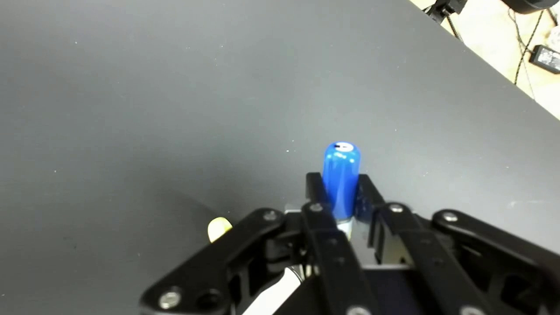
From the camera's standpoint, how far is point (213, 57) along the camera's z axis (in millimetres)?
335

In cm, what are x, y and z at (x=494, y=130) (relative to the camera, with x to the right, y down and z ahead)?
(26.2, -3.6, 39.7)

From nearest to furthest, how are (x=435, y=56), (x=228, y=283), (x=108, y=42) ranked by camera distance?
1. (x=228, y=283)
2. (x=108, y=42)
3. (x=435, y=56)

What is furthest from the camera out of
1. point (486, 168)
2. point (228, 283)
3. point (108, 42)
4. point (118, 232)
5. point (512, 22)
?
point (512, 22)

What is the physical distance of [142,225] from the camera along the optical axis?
1.149 feet

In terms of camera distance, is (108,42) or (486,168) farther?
(486,168)

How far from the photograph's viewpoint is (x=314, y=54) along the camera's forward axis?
351mm

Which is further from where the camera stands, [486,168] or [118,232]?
[486,168]

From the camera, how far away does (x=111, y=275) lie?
1.159ft

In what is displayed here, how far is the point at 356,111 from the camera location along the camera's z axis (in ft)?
1.20

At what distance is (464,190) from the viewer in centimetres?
40.3

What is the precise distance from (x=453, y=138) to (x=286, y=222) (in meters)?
0.34

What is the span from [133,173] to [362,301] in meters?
0.32

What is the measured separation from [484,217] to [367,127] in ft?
0.66

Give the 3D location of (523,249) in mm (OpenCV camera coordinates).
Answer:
(76, 29, 102)

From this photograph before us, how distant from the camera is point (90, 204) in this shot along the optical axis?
33.8cm

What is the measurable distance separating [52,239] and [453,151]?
1.523ft

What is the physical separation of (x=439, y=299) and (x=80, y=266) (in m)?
0.38

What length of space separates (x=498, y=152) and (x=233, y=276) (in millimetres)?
421

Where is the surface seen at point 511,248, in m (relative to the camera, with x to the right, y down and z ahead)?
(0.073, 0.028, 0.102)

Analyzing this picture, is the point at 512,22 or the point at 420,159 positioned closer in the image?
the point at 420,159

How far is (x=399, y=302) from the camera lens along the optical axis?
0.273 feet

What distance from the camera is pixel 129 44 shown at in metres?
0.32
